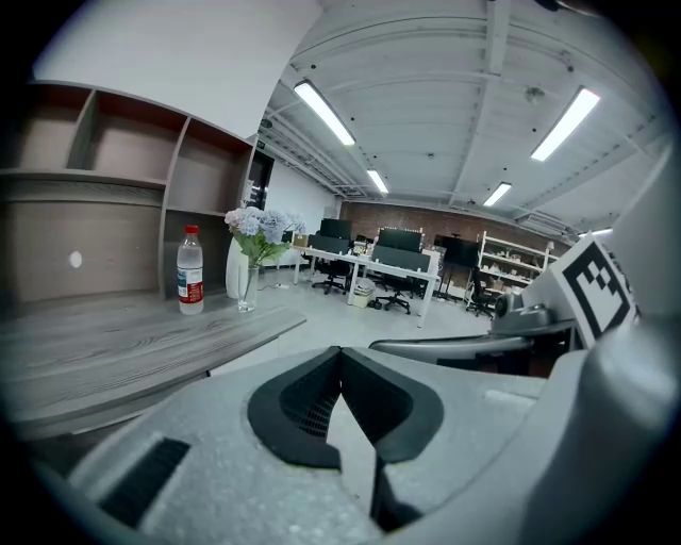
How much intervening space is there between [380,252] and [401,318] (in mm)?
1063

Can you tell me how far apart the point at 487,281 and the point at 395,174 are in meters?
3.653

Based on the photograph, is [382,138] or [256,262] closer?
[256,262]

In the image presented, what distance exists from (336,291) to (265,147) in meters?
3.229

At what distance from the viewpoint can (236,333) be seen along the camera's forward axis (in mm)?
316

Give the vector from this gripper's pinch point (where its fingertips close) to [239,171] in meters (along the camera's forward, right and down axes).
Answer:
(0.378, -0.386, -0.416)

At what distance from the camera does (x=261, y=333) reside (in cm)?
34.1

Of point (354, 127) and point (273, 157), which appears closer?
point (354, 127)

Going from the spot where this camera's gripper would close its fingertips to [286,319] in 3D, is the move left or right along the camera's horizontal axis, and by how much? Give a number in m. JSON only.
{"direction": "left", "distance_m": 0.161}

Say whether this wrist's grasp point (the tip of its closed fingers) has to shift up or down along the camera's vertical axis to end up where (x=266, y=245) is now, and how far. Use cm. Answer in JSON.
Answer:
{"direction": "up", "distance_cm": 11.0}

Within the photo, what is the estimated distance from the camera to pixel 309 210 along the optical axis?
454.0 cm

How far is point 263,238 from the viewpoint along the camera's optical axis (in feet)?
1.121

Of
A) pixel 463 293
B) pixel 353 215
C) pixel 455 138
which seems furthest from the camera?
pixel 353 215

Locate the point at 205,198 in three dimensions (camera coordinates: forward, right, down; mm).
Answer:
(460, -498, -260)

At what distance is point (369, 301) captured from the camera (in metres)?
2.702

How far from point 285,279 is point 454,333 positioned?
128.09 inches

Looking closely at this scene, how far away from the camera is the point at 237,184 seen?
0.495 metres

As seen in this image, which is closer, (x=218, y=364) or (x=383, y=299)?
(x=218, y=364)

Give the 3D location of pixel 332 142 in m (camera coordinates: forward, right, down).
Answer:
(2.611, -0.165, -2.439)

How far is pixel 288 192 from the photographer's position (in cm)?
378.1

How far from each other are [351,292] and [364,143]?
8.923 feet

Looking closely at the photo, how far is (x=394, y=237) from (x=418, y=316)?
4.533ft

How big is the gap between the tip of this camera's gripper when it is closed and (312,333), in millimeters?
1634

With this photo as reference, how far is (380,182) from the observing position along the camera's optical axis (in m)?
3.380

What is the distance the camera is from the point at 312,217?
15.471 feet

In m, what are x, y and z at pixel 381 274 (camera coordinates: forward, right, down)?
(2.937, 0.751, 0.096)

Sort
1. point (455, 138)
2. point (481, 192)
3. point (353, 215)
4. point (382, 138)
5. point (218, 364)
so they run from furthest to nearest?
1. point (353, 215)
2. point (481, 192)
3. point (382, 138)
4. point (455, 138)
5. point (218, 364)
